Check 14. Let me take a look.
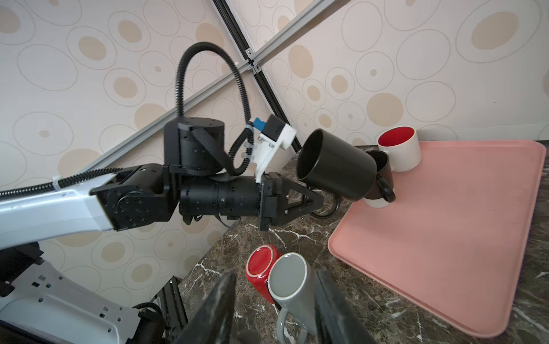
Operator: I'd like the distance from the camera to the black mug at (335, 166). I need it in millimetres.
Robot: 255 millimeters
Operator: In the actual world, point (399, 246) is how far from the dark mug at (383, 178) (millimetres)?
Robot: 124 millimeters
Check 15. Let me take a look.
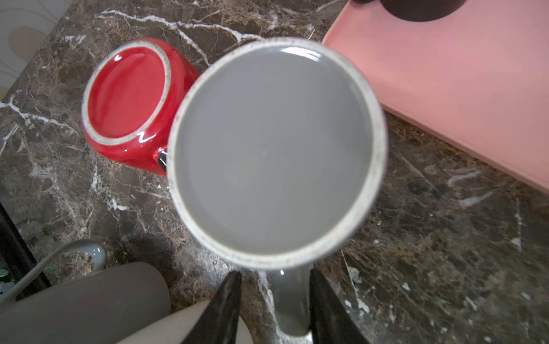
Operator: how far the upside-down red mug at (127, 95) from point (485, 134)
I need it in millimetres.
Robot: 257 millimeters
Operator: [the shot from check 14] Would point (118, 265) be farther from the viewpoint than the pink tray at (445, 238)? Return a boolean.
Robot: True
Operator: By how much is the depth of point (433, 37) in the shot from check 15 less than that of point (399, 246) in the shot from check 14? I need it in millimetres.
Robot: 195 millimeters
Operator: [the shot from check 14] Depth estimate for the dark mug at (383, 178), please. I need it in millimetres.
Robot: 390 millimeters
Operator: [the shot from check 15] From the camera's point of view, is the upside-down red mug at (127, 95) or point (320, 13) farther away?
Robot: Point (320, 13)
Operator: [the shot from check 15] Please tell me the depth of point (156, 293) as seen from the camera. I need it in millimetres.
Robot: 169 millimeters
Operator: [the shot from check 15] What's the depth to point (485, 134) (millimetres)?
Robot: 146 millimeters
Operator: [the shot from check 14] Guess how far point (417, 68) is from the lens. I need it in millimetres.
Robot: 465 millimeters
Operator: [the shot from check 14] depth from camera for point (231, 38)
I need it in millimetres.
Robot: 762 millimeters
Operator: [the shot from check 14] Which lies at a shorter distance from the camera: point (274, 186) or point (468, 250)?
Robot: Point (274, 186)
